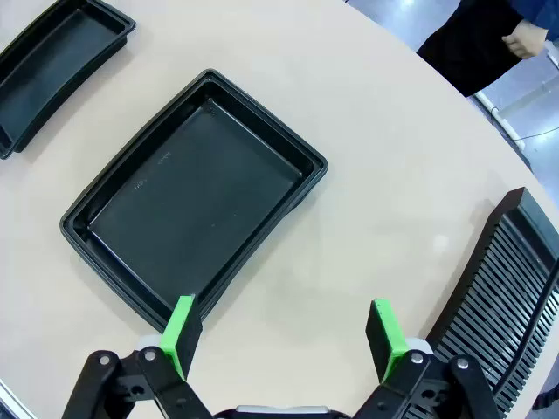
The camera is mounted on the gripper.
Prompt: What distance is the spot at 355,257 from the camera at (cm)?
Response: 27.5 cm.

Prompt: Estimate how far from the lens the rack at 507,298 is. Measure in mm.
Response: 270 mm.

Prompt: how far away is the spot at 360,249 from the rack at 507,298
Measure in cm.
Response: 18.6 cm.

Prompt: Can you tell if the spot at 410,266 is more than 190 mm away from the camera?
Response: Yes.

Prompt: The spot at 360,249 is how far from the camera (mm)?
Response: 276 mm.

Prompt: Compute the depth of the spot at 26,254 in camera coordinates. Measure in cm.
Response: 22.7 cm.

